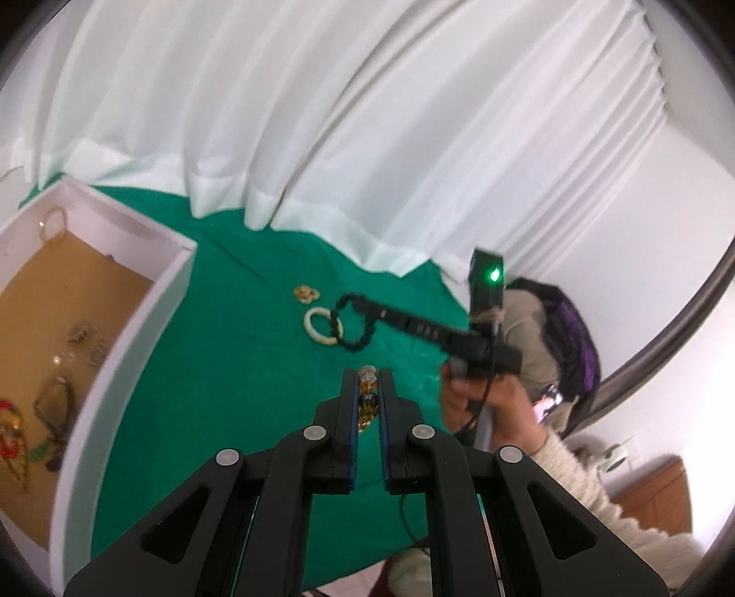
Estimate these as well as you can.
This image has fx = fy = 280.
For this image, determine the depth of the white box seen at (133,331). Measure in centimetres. 21.4 centimetres
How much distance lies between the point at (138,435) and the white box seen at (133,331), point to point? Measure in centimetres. 12.8 centimetres
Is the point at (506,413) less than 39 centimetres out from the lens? Yes
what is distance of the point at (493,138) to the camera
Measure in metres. 0.568 metres
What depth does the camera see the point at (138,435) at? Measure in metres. 0.223 metres
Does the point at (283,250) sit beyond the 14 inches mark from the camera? Yes
